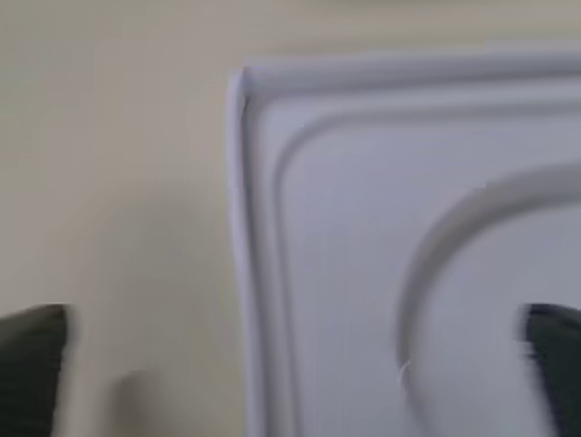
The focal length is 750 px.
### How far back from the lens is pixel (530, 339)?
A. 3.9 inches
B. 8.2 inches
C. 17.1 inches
A

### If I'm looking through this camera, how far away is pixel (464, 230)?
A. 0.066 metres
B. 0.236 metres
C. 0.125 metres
C

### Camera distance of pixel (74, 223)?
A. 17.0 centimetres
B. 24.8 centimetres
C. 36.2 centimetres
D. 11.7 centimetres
D

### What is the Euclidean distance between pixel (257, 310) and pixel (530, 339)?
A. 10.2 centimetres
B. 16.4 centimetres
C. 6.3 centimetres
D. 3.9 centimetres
D

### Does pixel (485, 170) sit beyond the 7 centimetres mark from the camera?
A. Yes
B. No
A

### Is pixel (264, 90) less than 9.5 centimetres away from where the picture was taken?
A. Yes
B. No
B

